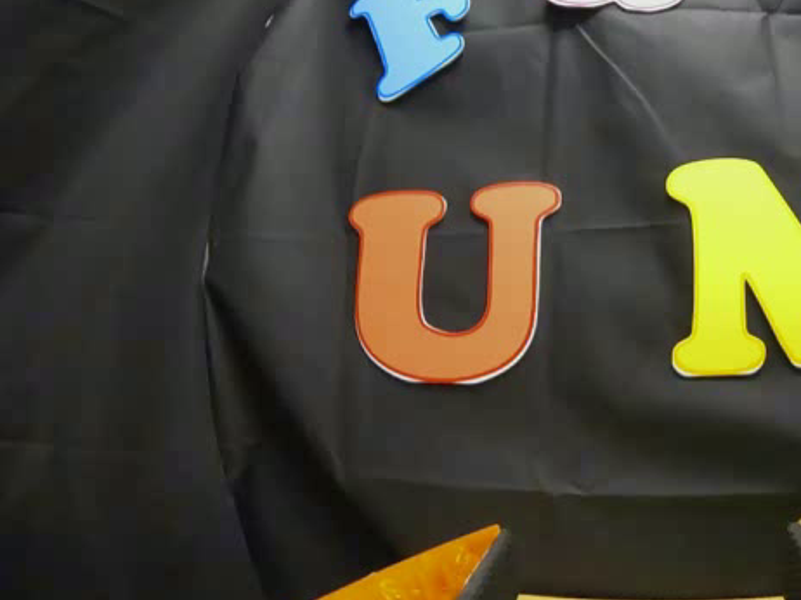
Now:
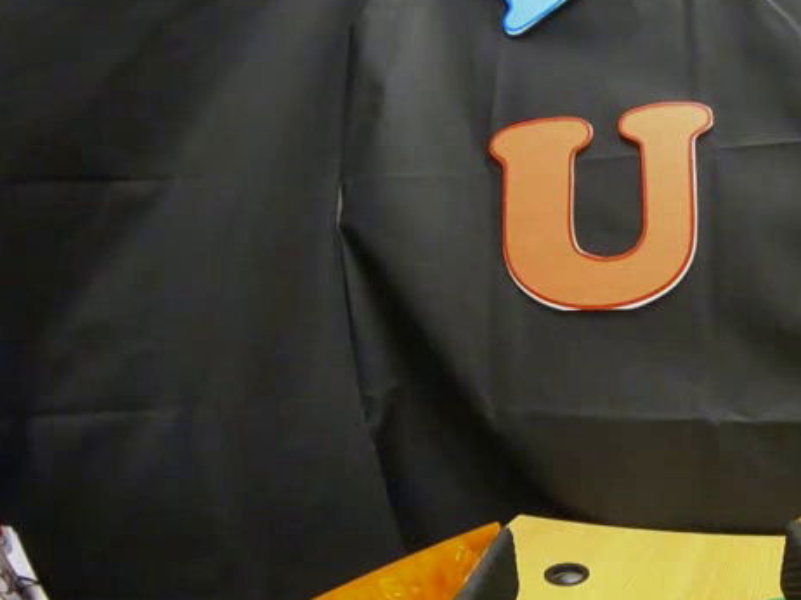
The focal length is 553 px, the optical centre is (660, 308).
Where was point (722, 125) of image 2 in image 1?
[568, 207]
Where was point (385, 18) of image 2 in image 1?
[272, 70]
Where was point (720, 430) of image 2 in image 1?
[555, 502]
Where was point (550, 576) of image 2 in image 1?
out of view
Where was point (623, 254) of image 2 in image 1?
[467, 330]
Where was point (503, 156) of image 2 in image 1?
[360, 226]
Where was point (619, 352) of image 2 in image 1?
[462, 424]
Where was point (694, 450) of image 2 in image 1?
[531, 520]
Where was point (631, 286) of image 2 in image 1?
[473, 362]
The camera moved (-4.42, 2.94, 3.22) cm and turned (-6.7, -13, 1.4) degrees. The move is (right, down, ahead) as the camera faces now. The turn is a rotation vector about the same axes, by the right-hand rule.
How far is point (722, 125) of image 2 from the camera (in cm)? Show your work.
Match in image 1: (568, 207)
Lens distortion: too large to triangulate
Estimated depth ≈ 67.1 cm
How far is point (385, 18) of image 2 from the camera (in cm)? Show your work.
Match in image 1: (272, 70)
Lens distortion: too large to triangulate
Estimated depth ≈ 79.9 cm
